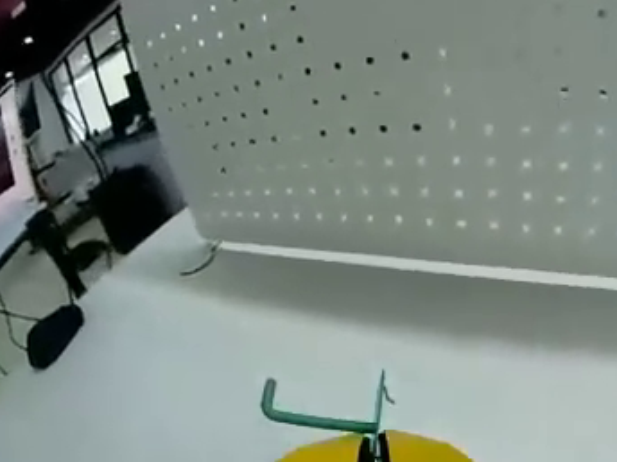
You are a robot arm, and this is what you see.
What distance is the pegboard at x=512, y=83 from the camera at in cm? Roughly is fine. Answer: 20cm
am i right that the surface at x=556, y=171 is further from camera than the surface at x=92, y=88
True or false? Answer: false
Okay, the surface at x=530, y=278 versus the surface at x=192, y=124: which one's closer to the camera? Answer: the surface at x=530, y=278
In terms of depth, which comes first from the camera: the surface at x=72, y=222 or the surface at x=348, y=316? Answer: the surface at x=348, y=316
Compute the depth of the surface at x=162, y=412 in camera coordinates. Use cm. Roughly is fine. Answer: 26cm
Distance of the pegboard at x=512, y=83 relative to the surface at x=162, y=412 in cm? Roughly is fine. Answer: 34cm
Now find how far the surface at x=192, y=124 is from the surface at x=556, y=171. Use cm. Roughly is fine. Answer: 33cm
